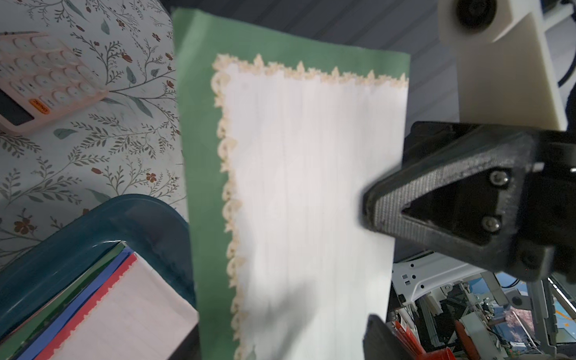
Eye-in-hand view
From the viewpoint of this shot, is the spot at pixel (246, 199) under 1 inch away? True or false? false
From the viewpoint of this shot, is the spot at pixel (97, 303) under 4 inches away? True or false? false
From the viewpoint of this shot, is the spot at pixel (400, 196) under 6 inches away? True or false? true
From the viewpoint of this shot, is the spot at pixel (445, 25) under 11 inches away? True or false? true
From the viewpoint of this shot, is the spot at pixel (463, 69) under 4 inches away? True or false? false
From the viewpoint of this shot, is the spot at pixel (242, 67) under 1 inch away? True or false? false
